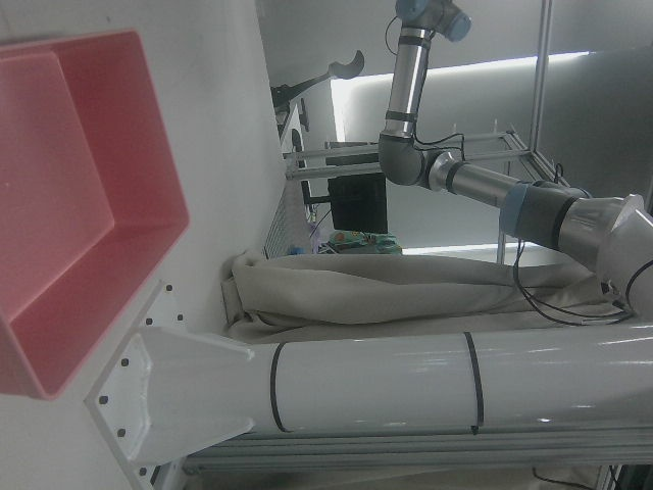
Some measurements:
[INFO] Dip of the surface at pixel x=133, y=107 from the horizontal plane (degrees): 88 deg
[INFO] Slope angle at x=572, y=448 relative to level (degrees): 86 deg
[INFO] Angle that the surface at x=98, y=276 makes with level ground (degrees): 88 deg
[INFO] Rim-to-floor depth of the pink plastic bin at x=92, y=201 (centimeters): 10 centimeters
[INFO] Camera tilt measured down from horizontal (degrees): 7 deg
